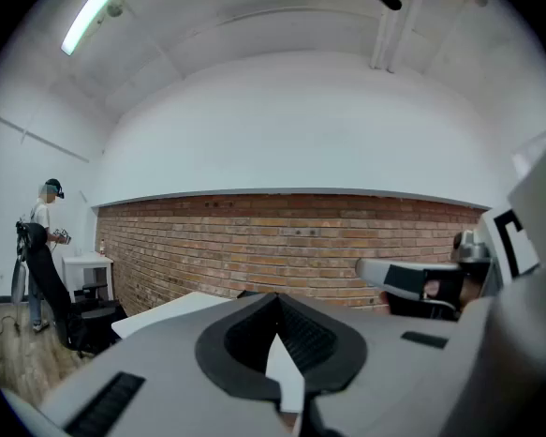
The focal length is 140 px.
Can you tell how far the spot at pixel (x=279, y=274) is from the camera?
0.814 m

Estimate the camera's range to the spot at pixel (x=176, y=243).
0.985 m

Tell me the distance between the camera and the spot at pixel (x=159, y=203).
1.090 m

Kindly provide the distance between the spot at pixel (x=151, y=215) and the spot at pixel (x=335, y=215).
1.546 m

which of the spot at pixel (x=189, y=132) and the spot at pixel (x=335, y=215) does the camera see from farther away
The spot at pixel (x=189, y=132)

Quick check: how far is the spot at pixel (x=176, y=243) from the spot at pixel (x=279, y=274)?
0.831 m

What depth does the camera see the spot at pixel (x=216, y=264) at?
0.894 m

Under 2 m from the camera, the spot at pixel (x=151, y=215)?
Yes

